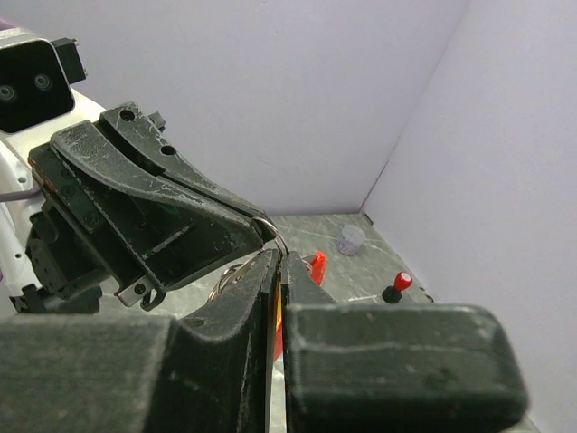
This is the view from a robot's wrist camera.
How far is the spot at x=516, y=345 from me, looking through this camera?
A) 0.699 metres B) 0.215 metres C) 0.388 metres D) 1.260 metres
A
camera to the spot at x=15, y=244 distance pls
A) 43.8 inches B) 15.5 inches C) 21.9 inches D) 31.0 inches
B
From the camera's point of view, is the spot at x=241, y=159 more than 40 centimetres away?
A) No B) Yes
B
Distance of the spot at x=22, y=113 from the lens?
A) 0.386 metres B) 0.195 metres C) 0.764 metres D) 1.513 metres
B
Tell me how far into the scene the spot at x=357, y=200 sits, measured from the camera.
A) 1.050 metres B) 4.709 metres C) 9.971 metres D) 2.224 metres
A
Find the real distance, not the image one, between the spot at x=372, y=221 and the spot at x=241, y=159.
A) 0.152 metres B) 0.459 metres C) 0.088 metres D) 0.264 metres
B
